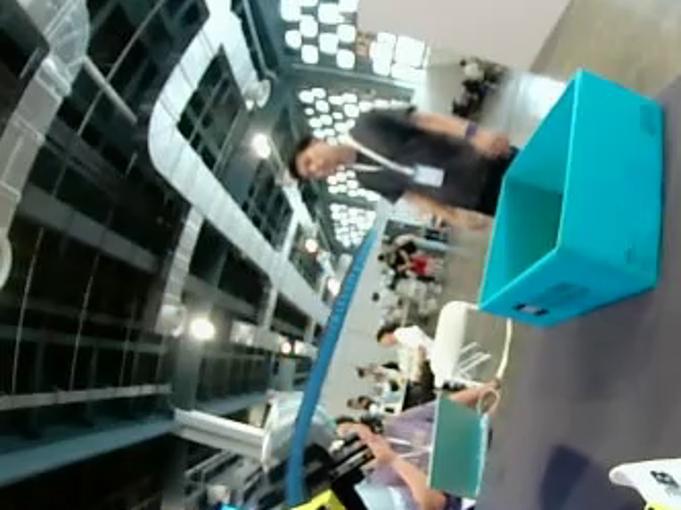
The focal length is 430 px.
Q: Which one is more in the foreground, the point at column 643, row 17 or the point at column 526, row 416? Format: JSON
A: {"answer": "point at column 526, row 416"}
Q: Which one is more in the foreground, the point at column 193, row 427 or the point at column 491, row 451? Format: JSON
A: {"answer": "point at column 491, row 451"}
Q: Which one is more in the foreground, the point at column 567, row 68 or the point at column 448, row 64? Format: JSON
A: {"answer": "point at column 567, row 68"}
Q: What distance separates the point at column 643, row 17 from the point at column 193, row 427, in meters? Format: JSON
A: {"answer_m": 7.81}
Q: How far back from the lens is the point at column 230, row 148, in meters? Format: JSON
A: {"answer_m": 6.93}
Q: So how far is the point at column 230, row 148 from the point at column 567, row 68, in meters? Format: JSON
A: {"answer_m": 5.12}
